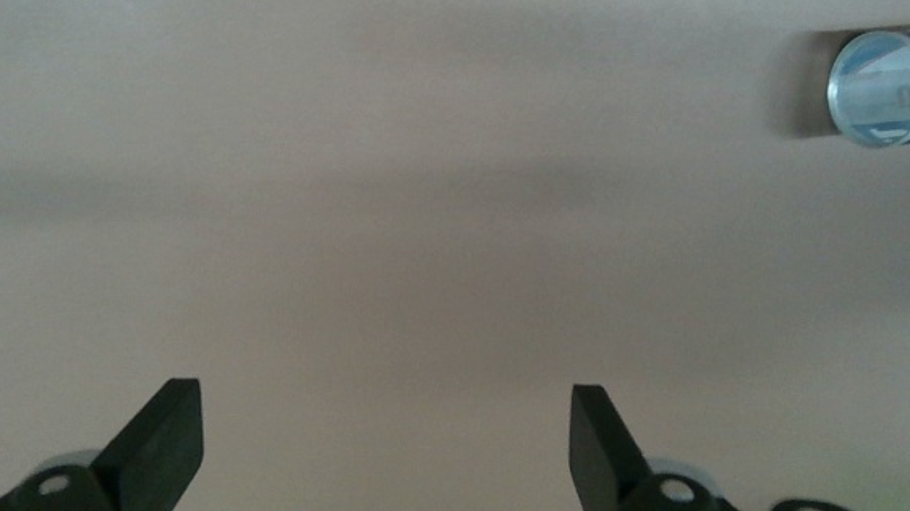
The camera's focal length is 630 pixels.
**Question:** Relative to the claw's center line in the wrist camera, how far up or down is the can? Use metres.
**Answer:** 0.108 up

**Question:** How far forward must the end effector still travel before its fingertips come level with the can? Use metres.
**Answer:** 0.277

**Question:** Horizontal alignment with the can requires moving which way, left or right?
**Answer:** right

